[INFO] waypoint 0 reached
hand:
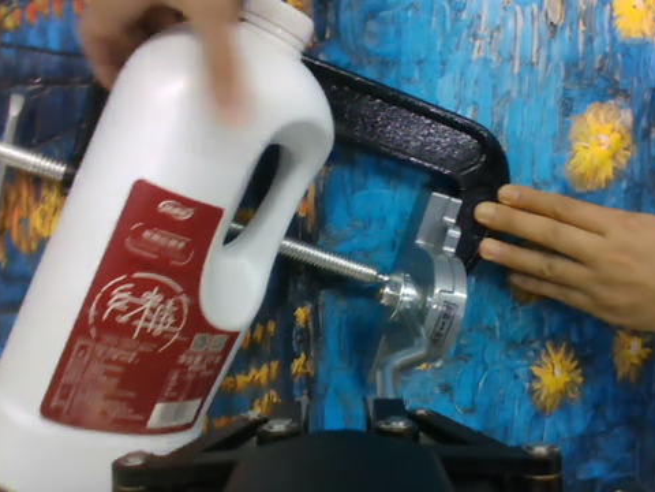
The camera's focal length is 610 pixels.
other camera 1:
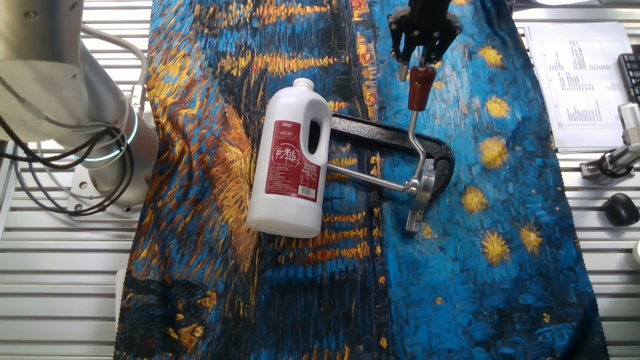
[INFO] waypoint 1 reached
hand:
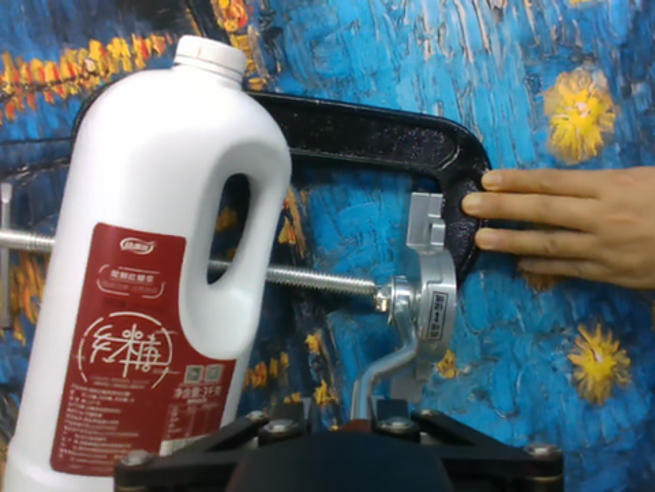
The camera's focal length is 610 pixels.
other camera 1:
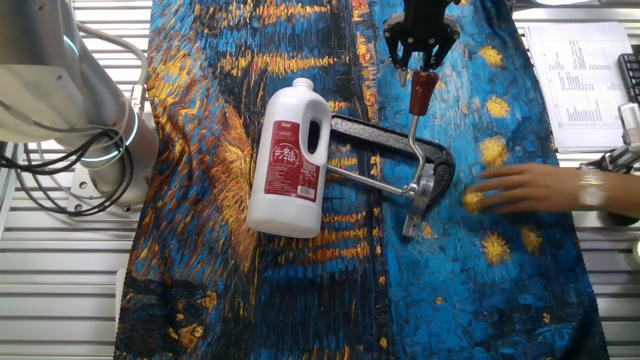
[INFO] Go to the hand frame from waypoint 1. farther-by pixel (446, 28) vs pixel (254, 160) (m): 0.08
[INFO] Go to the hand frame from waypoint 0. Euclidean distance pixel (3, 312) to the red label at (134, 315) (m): 0.15
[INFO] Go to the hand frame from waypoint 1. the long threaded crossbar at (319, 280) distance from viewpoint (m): 0.42
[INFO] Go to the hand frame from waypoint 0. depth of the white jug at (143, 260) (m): 0.31
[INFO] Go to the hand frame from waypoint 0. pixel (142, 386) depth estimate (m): 0.33
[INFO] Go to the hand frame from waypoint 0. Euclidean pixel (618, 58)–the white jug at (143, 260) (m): 0.37
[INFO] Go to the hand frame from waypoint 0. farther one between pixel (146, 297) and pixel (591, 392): pixel (591, 392)
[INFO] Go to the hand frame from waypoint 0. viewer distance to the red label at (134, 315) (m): 0.32
